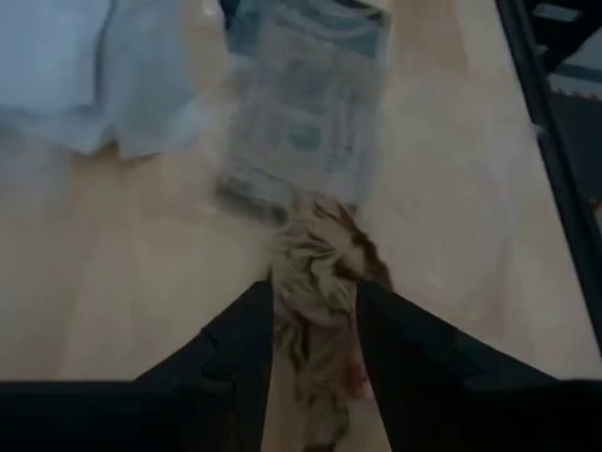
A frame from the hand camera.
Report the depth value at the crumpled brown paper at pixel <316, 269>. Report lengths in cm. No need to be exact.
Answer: 13 centimeters
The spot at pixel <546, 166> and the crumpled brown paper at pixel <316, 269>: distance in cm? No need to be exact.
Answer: 15 centimeters
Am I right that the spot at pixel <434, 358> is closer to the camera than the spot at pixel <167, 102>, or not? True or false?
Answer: True
